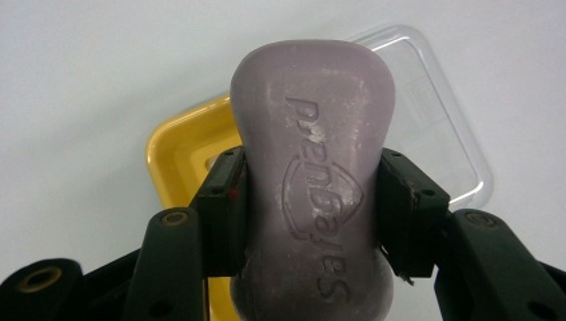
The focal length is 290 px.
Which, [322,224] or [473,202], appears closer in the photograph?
[322,224]

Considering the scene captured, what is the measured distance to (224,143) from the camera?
0.19 meters

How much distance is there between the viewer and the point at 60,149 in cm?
20.3

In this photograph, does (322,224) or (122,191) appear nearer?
(322,224)

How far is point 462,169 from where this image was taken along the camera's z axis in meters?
0.20

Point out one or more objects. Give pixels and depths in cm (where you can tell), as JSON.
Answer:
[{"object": "purple soap bar", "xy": [314, 161], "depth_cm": 8.1}, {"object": "clear plastic lid", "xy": [437, 126]}, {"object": "yellow soap dish", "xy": [178, 151], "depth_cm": 17.8}]

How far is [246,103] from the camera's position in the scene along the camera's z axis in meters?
0.08

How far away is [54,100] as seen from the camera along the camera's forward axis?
20.5 centimetres

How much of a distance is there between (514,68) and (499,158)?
0.06 m

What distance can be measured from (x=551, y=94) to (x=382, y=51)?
12.0 centimetres

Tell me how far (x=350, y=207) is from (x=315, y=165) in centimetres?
1.5

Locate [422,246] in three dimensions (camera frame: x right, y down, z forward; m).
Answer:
(0.036, 0.022, 0.074)

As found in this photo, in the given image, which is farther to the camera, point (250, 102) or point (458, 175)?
point (458, 175)

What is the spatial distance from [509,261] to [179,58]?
212 mm

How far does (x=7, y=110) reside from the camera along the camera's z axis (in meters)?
0.20

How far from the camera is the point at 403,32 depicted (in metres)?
0.20

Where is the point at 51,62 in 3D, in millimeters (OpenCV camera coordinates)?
(-167, -71, 207)

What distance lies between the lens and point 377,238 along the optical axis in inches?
3.40
